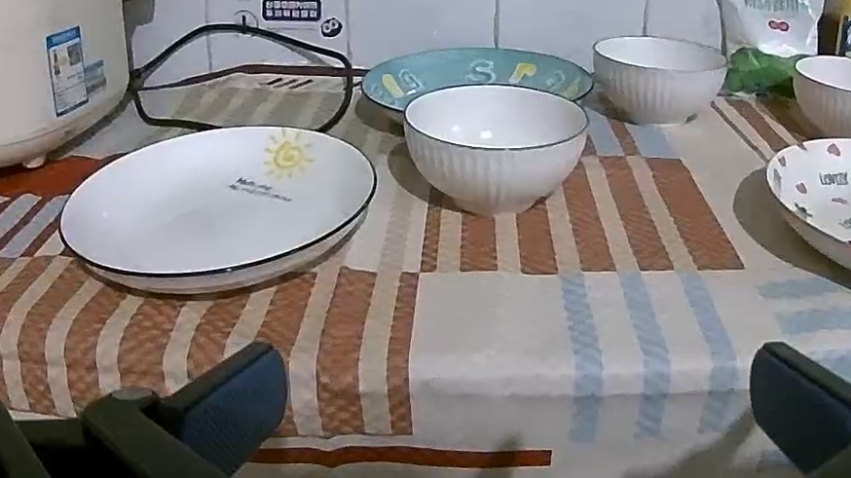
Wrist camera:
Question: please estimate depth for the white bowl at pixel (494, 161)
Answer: 0.415 m

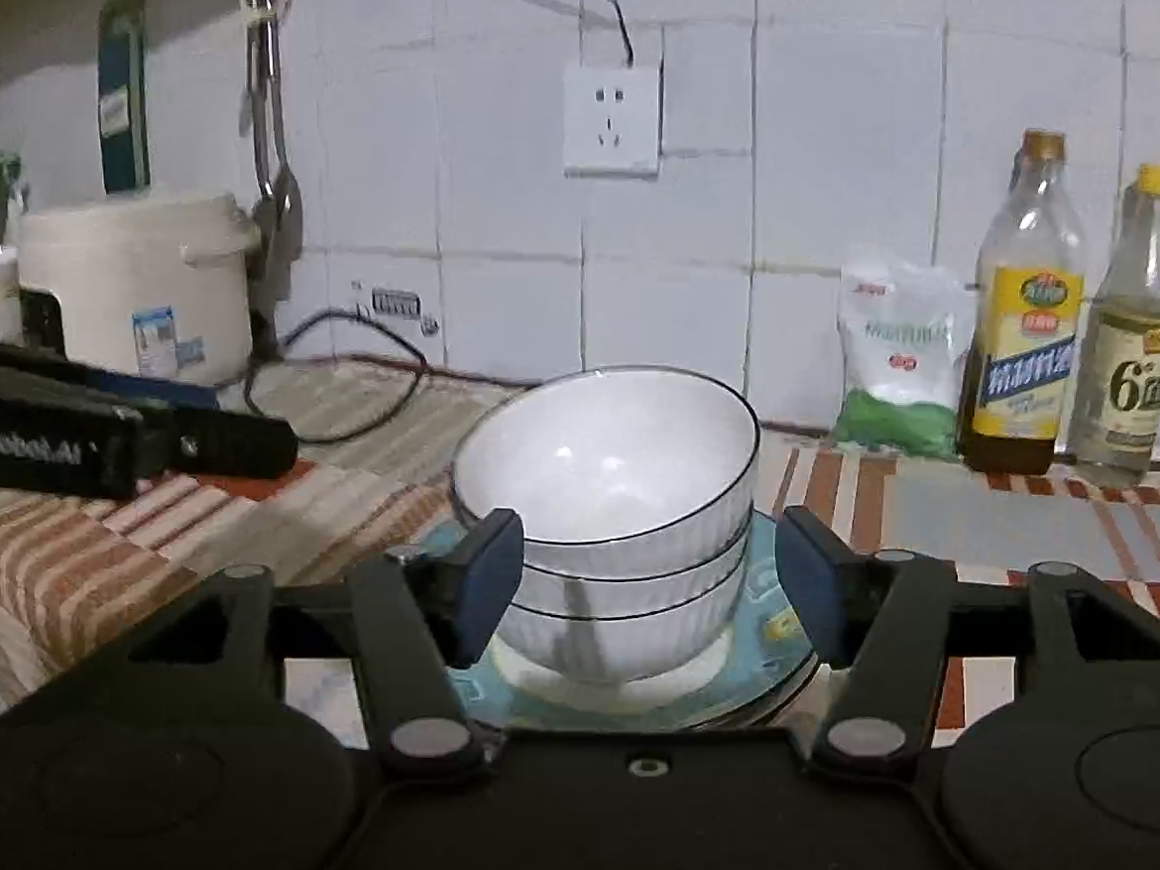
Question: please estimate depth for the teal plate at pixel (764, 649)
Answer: 0.291 m

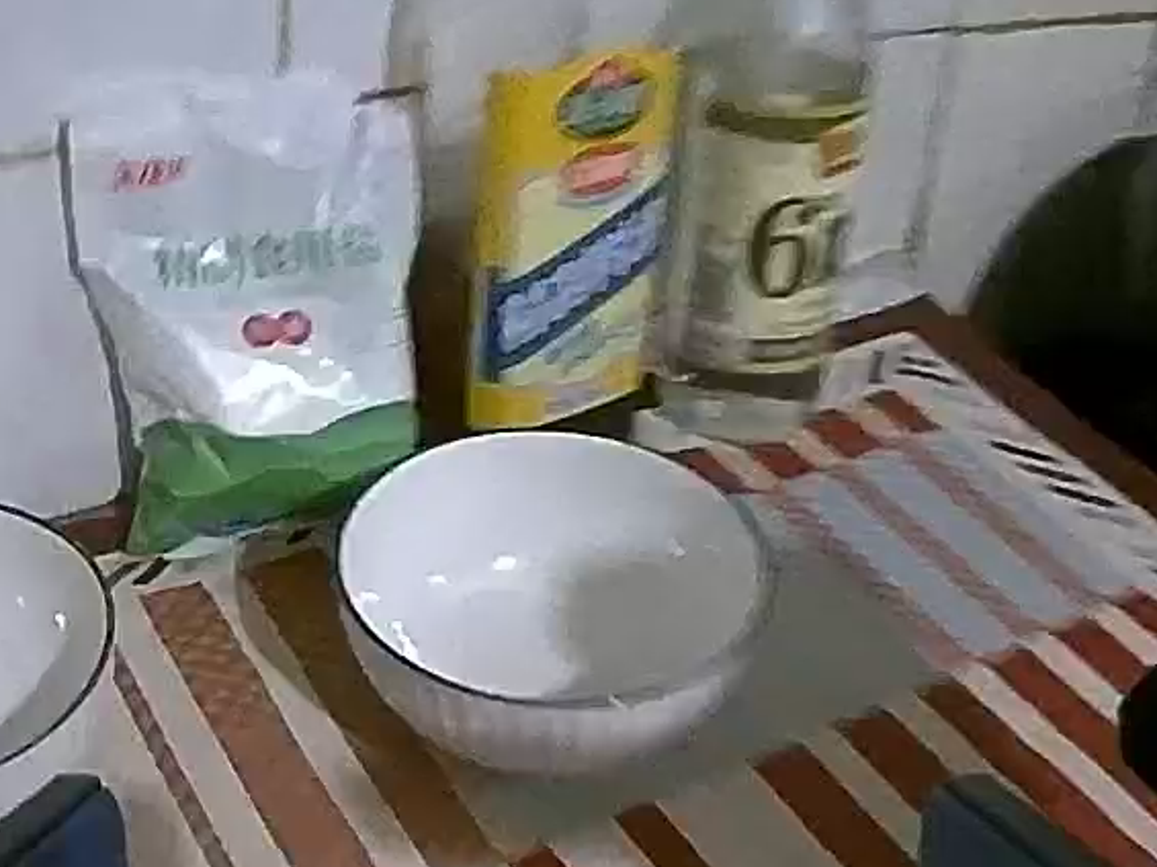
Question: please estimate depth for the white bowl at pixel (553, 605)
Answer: 0.462 m

